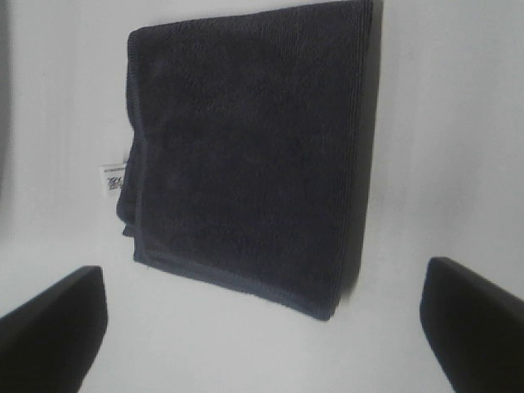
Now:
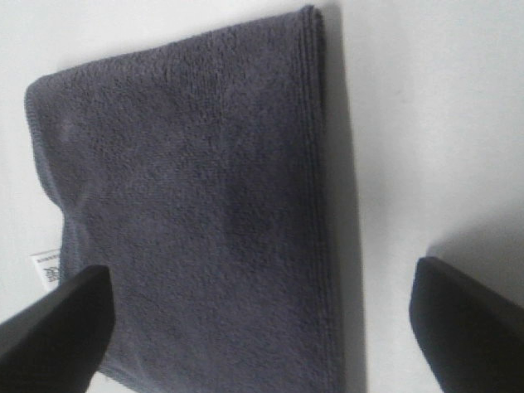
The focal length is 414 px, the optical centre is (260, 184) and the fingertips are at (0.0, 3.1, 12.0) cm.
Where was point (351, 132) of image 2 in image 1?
[379, 74]
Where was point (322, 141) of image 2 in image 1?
[365, 75]
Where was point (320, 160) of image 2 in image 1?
[362, 86]
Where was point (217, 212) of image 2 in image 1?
[281, 124]
